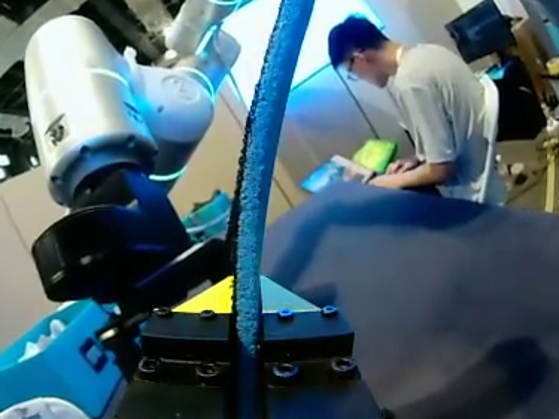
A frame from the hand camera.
I need to know which is nearer the camera, pixel (394,149) or pixel (424,106).
pixel (424,106)
Can you tell me which is farther away, pixel (32,298) or pixel (84,360)?
pixel (32,298)
Which sits closer to the camera, pixel (342,27) or pixel (70,200), in this frame?
pixel (70,200)
how far away is pixel (337,61) from the camera in this shot
(in cm)
103.7
